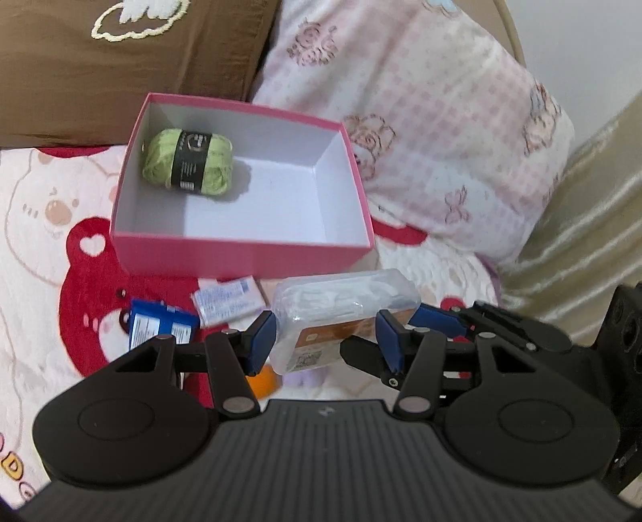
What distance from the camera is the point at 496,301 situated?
0.560 metres

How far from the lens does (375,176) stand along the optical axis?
0.494 metres

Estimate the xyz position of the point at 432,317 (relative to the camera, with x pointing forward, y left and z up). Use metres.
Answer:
(0.202, -0.077, -0.050)

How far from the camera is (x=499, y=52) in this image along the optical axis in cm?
35.6

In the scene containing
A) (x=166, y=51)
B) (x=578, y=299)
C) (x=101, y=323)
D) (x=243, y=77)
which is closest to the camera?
(x=101, y=323)

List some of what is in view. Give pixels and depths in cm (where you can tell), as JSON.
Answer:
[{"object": "pink box", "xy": [240, 256], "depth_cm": 30.2}, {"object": "clear plastic box", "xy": [345, 317]}, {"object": "green yarn ball", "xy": [188, 160], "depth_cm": 33.5}, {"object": "white packet", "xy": [228, 301], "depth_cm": 33.2}, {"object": "blue packet", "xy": [160, 327]}, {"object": "bed cover", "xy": [36, 224]}]

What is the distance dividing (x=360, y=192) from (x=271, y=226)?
0.135 metres

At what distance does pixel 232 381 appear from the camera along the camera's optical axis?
0.070 m

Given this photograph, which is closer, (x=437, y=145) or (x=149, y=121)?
(x=149, y=121)

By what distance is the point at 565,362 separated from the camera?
13.9 cm

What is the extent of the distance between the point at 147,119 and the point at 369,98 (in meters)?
0.320

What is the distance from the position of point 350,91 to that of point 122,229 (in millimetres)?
354

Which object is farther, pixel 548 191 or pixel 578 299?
pixel 578 299

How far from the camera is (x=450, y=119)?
42.6 cm

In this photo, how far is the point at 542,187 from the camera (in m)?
0.492

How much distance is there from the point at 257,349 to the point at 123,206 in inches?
10.11

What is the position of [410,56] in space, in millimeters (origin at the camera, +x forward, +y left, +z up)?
(361, -125, 281)

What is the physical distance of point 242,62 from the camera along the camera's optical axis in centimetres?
35.4
